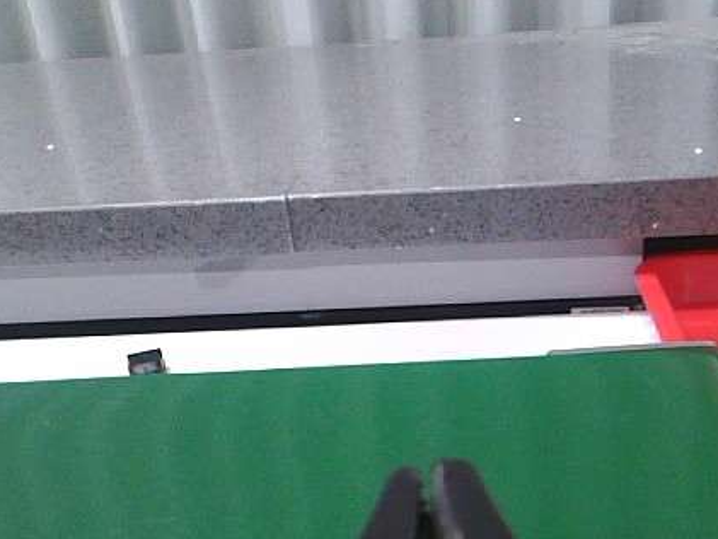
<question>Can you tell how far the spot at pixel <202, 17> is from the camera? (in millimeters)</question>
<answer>Approximately 1188 mm</answer>
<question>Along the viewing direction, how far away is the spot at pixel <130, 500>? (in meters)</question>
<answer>Approximately 0.31 m</answer>
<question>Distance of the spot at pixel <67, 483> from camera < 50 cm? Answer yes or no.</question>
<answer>Yes</answer>
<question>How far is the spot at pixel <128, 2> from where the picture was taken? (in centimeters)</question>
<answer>Approximately 120 cm</answer>
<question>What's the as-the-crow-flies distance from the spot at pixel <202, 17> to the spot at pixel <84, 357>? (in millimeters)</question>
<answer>Approximately 734 mm</answer>
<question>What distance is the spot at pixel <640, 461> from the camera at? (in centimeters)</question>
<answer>Approximately 29 cm</answer>
